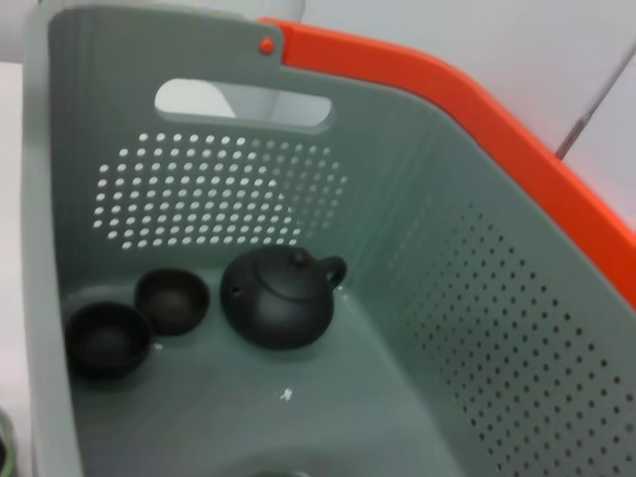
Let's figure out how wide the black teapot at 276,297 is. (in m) Approximately 0.078 m.
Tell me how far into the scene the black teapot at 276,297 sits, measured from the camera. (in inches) Estimated at 15.5 in.
